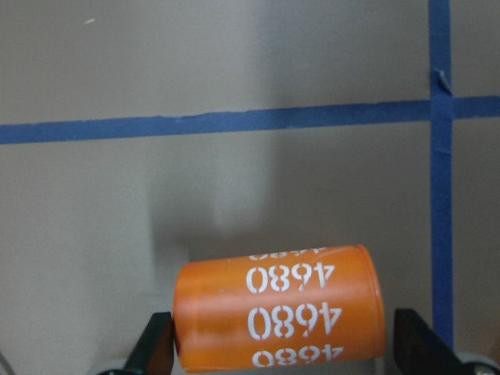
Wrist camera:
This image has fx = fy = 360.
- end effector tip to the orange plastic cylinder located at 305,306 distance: 3.1 cm
